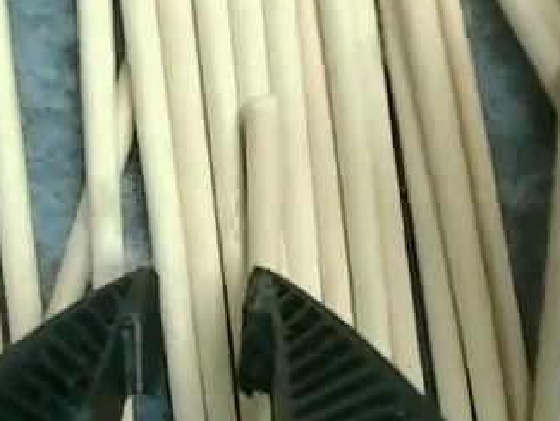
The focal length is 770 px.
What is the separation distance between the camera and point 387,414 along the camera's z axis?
0.10 meters

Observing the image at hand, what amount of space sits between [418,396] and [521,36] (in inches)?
2.63

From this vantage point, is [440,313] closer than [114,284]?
No

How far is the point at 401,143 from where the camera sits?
0.14 meters

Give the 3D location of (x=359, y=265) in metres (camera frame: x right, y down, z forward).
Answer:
(0.014, 0.010, 0.139)

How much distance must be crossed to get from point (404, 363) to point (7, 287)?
72 mm

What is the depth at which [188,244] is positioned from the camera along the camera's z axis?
136 mm

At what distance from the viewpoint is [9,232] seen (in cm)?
13.1

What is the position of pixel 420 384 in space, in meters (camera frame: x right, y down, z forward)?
(0.025, 0.031, 0.146)

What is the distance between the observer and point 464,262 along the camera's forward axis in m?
0.14

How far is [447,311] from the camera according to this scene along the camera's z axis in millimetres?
143

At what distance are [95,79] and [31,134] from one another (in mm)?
16

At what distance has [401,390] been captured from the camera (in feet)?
0.33

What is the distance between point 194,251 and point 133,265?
0.039ft

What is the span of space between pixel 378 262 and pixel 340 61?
0.118 feet

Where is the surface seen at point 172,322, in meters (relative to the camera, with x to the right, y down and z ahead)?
(-0.019, 0.020, 0.139)

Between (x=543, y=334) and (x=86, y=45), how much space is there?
94mm

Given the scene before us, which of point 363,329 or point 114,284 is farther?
point 363,329

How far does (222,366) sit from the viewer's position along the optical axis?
14.3 centimetres

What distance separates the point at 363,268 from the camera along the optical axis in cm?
13.9
